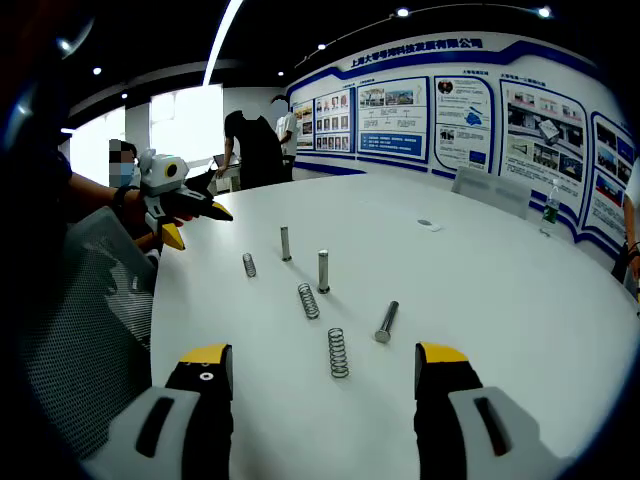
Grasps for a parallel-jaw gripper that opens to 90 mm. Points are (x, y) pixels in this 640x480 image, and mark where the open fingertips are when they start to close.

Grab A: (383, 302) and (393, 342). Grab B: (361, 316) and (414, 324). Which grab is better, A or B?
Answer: B

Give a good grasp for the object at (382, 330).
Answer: [[374, 316], [401, 325]]

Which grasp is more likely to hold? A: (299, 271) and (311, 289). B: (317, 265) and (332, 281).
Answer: B

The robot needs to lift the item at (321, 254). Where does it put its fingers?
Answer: [[312, 278], [334, 269]]

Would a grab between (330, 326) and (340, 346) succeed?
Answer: Yes

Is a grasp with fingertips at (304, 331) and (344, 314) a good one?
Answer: No

